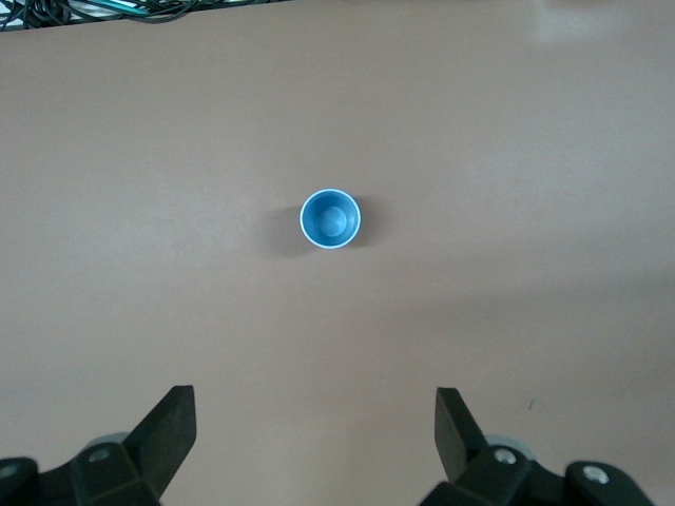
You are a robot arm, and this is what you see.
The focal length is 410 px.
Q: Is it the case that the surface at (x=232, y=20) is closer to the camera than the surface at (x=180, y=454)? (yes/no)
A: no
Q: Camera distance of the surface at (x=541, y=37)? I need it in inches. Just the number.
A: 24.9
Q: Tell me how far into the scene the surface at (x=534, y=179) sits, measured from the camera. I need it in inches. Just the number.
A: 25.3
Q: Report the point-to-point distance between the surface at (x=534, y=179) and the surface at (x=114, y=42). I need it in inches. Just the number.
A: 26.7
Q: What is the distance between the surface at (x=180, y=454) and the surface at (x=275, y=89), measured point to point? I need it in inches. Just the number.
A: 23.0
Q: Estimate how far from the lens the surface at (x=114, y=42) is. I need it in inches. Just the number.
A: 24.1
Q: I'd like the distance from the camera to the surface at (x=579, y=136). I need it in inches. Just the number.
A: 25.2
